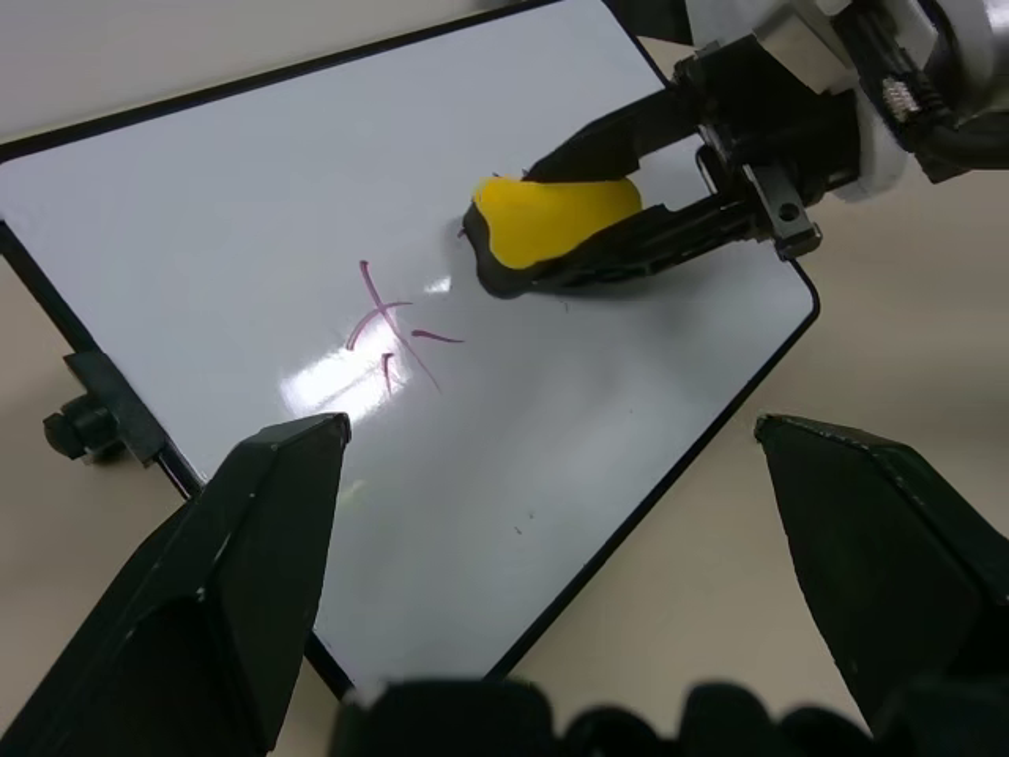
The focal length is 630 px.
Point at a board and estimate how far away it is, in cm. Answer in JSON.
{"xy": [257, 251], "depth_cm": 18.2}
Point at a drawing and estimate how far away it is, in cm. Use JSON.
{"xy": [380, 311], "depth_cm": 19.5}
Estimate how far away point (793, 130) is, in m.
0.18
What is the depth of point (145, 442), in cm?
14.9
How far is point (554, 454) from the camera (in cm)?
21.0
